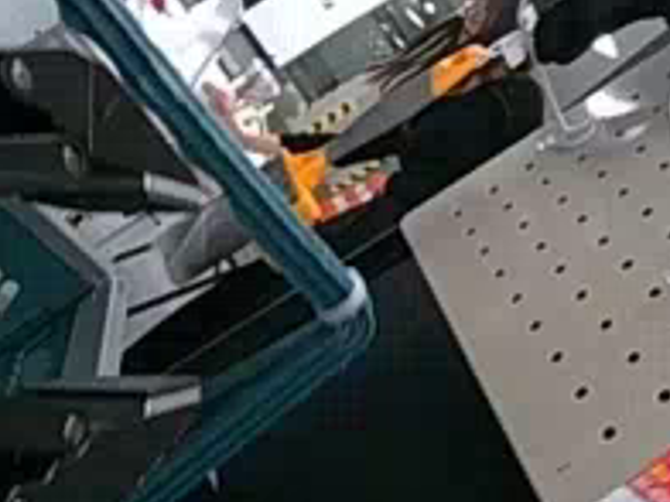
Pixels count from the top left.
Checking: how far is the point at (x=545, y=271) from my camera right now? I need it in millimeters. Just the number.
406

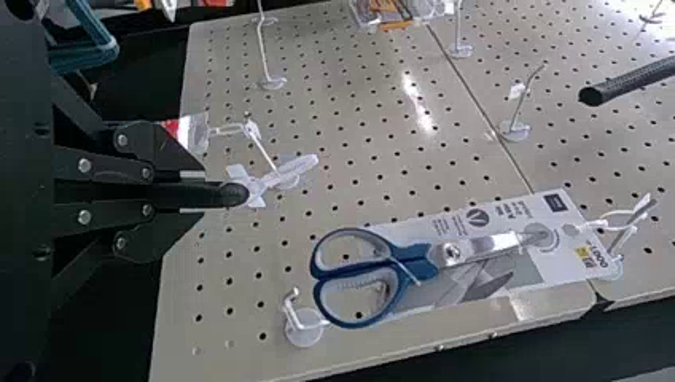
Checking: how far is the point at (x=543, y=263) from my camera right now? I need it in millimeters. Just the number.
242

